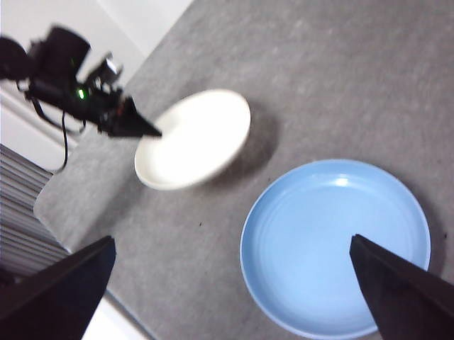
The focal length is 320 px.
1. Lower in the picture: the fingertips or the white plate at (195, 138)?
The fingertips.
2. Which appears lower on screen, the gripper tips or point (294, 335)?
Point (294, 335).
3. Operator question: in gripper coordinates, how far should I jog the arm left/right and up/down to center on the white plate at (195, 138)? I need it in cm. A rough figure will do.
6 centimeters to the left, 7 centimeters down.
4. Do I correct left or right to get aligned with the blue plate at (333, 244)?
Right.
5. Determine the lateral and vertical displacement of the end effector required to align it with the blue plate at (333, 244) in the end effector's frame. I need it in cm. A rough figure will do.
11 centimeters to the right, 14 centimeters down.
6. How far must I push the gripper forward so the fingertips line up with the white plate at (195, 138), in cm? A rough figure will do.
41 centimeters.
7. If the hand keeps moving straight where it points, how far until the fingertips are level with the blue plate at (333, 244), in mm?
197 millimeters.
